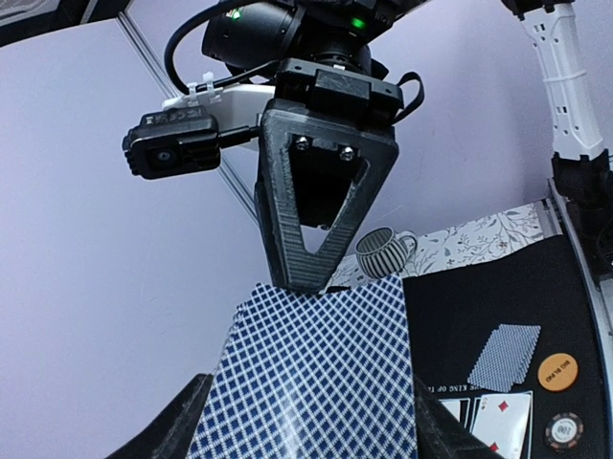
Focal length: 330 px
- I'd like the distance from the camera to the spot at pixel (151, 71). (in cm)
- Looks like 78.4 cm.
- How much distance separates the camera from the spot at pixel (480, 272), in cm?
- It's roughly 48.2 cm from the lens.
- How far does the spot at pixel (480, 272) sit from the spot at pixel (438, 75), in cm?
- About 37.6 cm, straight-line.
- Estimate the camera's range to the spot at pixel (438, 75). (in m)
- 0.550 m.
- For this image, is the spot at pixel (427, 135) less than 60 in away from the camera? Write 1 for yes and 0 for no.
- 1
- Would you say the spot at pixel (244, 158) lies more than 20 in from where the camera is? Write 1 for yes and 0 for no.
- 1
